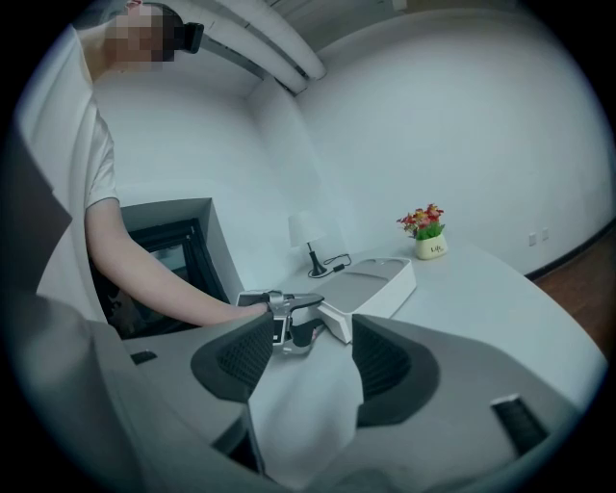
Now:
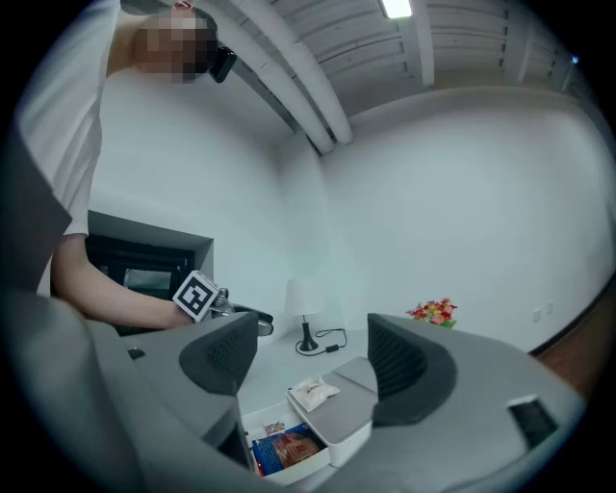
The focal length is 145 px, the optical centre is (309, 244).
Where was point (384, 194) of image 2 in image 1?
[367, 122]
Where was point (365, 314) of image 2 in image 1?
[364, 238]
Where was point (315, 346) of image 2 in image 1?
[324, 270]
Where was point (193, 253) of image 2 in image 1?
[197, 220]
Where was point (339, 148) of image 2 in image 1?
[312, 84]
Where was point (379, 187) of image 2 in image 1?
[361, 115]
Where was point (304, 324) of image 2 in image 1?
[311, 253]
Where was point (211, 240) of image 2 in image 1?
[209, 200]
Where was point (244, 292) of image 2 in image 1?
[251, 239]
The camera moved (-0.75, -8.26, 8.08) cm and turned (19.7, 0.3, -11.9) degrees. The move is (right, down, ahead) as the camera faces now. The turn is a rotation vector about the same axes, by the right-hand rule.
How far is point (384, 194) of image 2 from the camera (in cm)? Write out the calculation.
Match in image 1: (367, 122)
Lens distortion: too large to triangulate
Depth by eye ≈ 100.3 cm
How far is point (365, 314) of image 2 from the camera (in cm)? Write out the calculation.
Match in image 1: (364, 238)
Lens distortion: too large to triangulate
Depth by eye ≈ 84.4 cm
